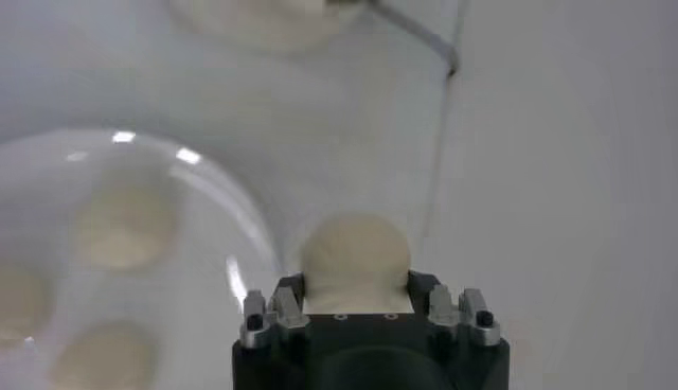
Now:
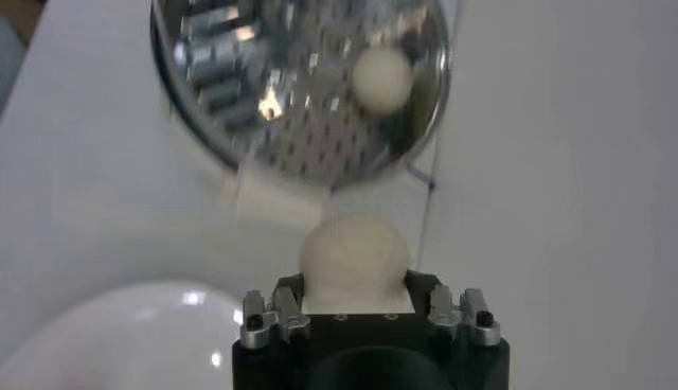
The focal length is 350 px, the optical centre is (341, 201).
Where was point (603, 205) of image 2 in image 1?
out of view
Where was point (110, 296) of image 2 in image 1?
[50, 139]
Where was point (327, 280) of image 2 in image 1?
moved
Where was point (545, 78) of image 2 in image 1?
out of view
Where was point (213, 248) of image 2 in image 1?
[189, 106]
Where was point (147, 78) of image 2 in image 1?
out of view
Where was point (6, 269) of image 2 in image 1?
out of view
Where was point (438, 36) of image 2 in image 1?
out of view
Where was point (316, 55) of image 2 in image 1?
out of view
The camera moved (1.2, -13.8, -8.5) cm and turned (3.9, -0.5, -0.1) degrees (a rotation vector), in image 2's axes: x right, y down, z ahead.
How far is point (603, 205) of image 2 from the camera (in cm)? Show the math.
In image 1: out of view, so can't triangulate
Depth by eye: about 39.5 cm
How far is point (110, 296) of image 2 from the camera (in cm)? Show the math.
In image 1: (50, 139)
Lens distortion: small
With the camera's turn undone = (50, 139) rotated by (-3.9, 0.5, 0.1) degrees = (58, 163)
Disparity in y = 163 - 296 = -133 px
Pixels from centre = 163 - 201 = -38 px
Depth = (focal length * move down - pixels from centre * move ahead) / disparity = (350 * (-13.8) - (-38) * (-8.5)) / (-133) = (-4830 - 323) / (-133) = -5153 / (-133) = 38.7 cm
